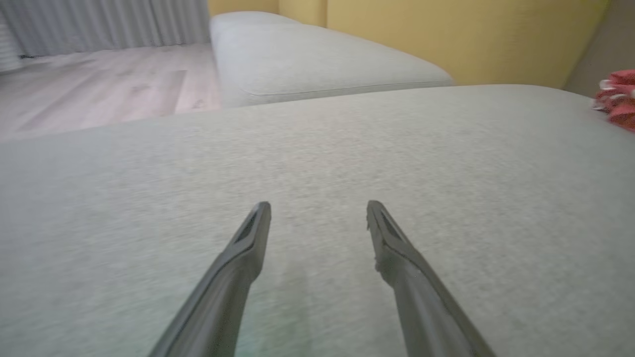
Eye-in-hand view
The camera's distance to the point at x=327, y=218 comes out to 13 centimetres.
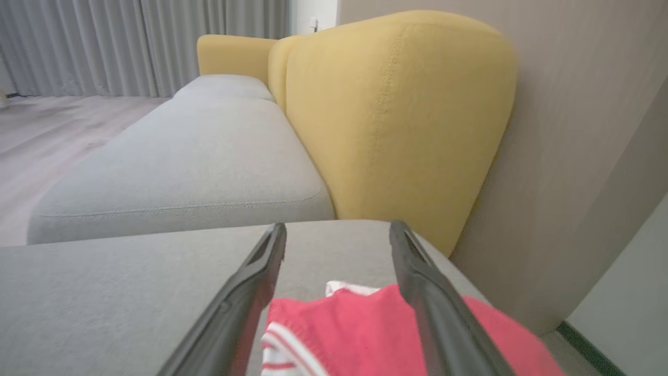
The camera's distance to the red garment located at x=359, y=329 comes out to 17 centimetres.
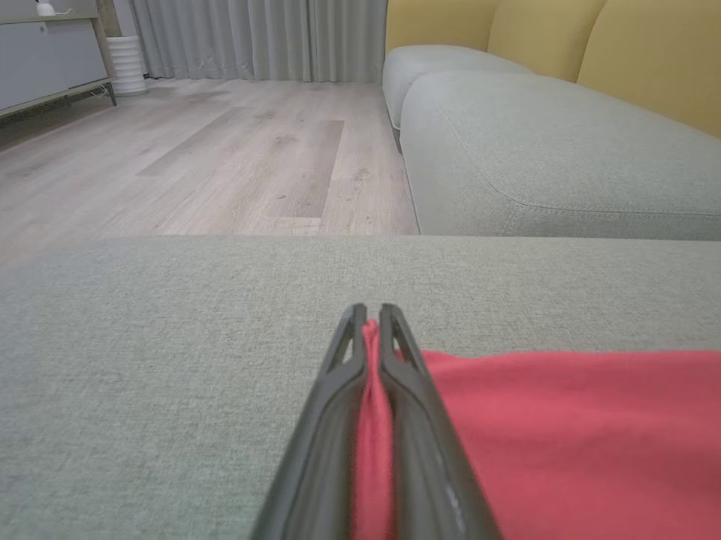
The camera's distance to the wooden floor located at x=152, y=173 comes out to 140 centimetres.
